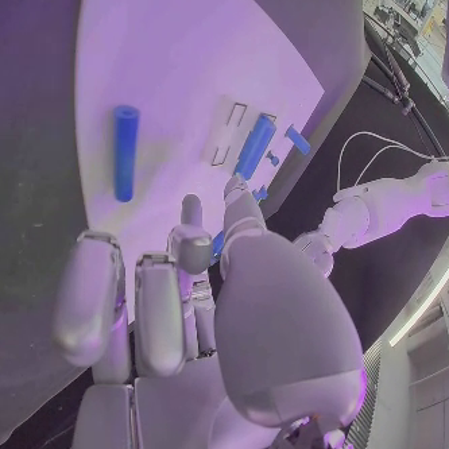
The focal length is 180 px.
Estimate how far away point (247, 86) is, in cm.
14.7
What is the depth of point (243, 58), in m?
0.12
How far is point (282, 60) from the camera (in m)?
0.15
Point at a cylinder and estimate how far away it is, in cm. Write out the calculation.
Position in the image: (126, 151)
Opposite edges: (126, 105), (126, 201)
Span in pixels = 201 - 105 = 96 px
Actual span ~ 5.0 cm
Distance from the camera = focal length * actual span / span in pixels = 180 * 5.0 / 96 = 9.4 cm
